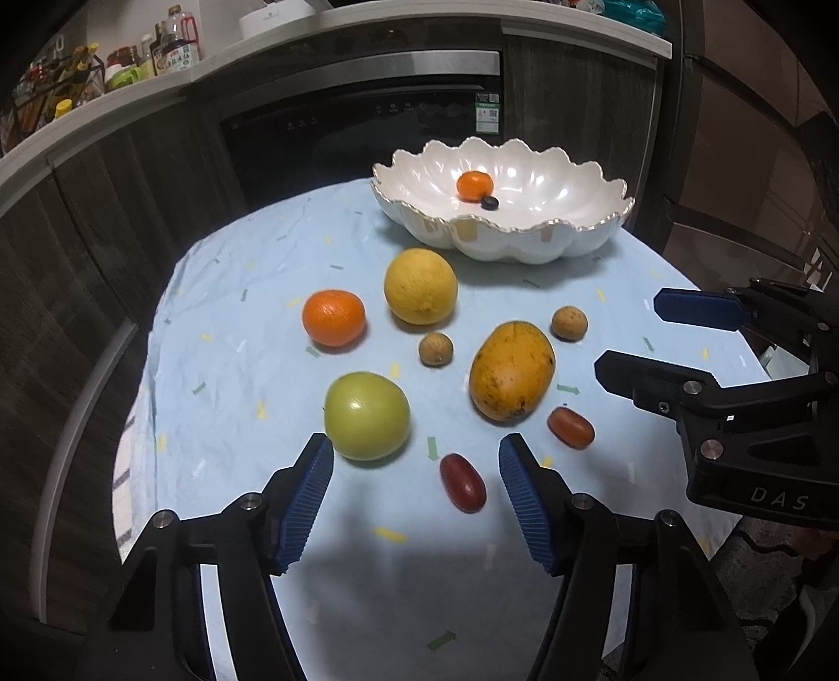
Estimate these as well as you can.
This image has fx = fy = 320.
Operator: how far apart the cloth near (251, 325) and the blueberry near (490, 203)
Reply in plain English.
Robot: The cloth and the blueberry sit about 29.1cm from each other.
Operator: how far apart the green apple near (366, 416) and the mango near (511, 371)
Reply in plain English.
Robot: The green apple and the mango sit about 8.1cm from each other.
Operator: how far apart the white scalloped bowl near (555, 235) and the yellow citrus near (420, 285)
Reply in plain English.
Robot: The white scalloped bowl and the yellow citrus sit about 11.1cm from each other.
